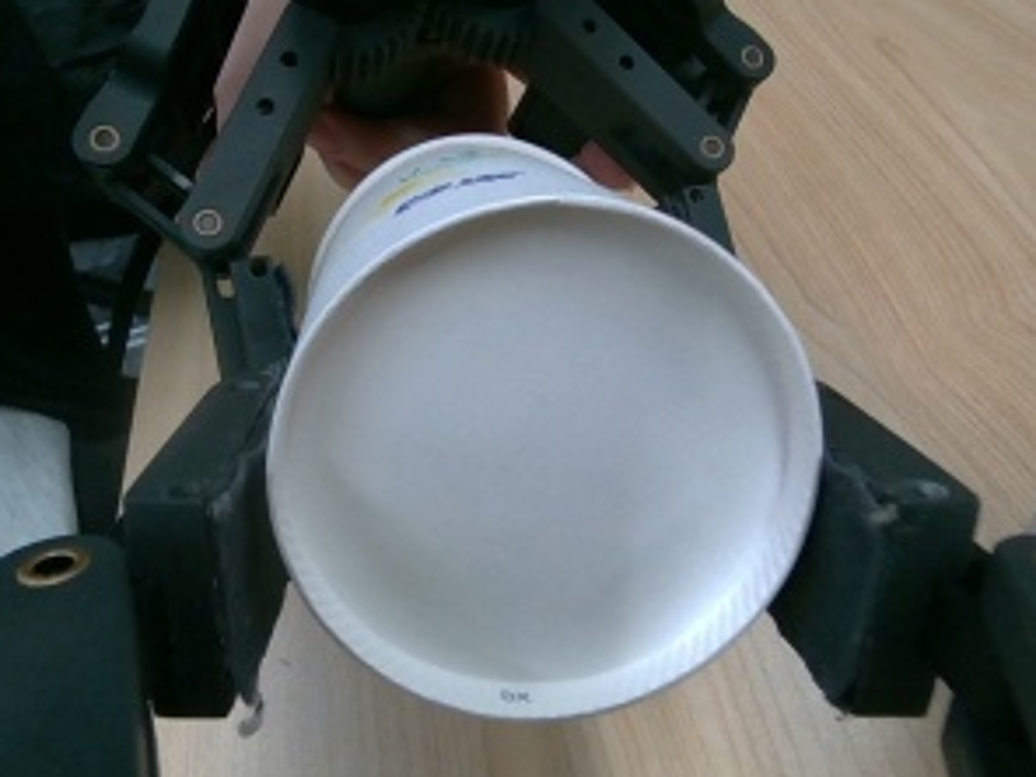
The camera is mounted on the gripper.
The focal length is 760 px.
Input: Measured side to side, is the paper cup at [547, 456] larger than 2.7 centimeters? (Y/N)
Output: Y
Input: Camera distance of the paper cup at [547, 456]?
Output: About 7.5 centimeters from the camera.
